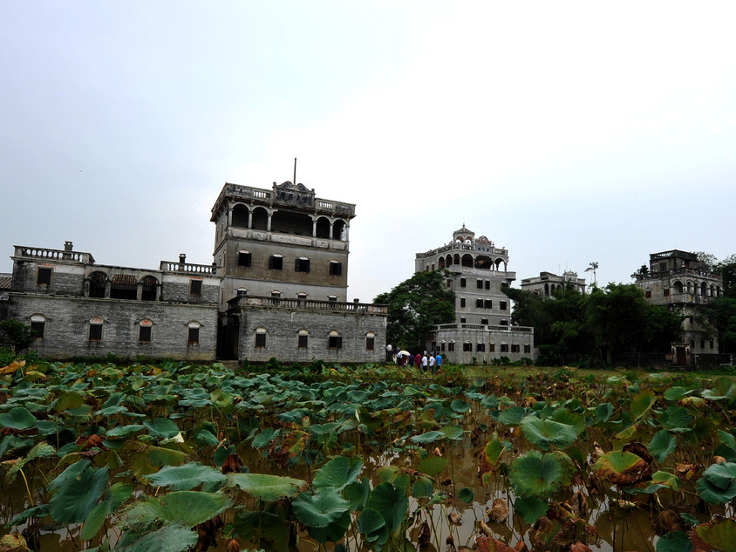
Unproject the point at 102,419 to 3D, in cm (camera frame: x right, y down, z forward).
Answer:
(-361, 194, 670)

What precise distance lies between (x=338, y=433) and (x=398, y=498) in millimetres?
3692

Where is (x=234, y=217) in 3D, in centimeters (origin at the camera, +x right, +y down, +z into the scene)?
(-863, -375, 3186)

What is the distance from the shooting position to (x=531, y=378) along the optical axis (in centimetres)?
1501

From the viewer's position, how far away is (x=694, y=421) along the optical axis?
206 inches

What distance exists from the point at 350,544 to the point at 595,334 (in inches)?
1592

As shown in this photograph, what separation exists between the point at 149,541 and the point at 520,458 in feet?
8.07

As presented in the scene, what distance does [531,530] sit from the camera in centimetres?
361

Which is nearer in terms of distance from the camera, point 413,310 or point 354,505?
point 354,505

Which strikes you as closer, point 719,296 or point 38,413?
point 38,413

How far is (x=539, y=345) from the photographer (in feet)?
145

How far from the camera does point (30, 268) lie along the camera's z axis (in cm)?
2487

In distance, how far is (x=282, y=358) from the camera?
27.9 meters

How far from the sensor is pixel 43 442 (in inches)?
167

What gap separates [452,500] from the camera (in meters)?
4.97

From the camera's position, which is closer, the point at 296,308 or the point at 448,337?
the point at 296,308

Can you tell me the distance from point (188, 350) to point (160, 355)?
4.71ft

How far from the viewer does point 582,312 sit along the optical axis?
143ft

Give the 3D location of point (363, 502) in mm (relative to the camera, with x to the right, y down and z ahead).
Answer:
(-32, 1471, 3224)

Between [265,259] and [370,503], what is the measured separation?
29.0 metres

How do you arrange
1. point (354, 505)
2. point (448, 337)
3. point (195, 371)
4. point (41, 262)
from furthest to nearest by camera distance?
point (448, 337) > point (41, 262) > point (195, 371) > point (354, 505)

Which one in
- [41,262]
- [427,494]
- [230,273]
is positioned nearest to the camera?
[427,494]

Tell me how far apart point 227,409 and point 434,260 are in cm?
4307
